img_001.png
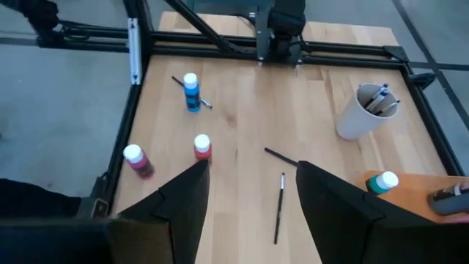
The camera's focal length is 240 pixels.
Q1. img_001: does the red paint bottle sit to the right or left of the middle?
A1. Left

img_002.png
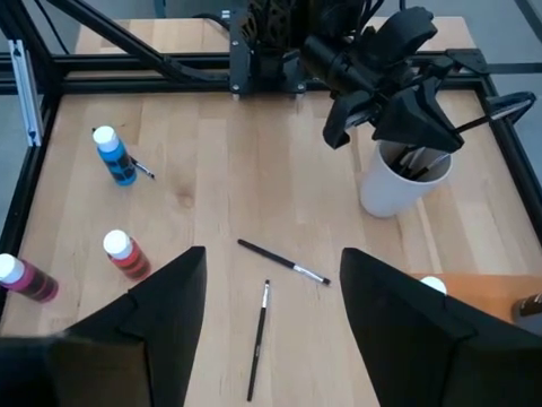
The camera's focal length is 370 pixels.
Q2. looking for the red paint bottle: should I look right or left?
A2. Left

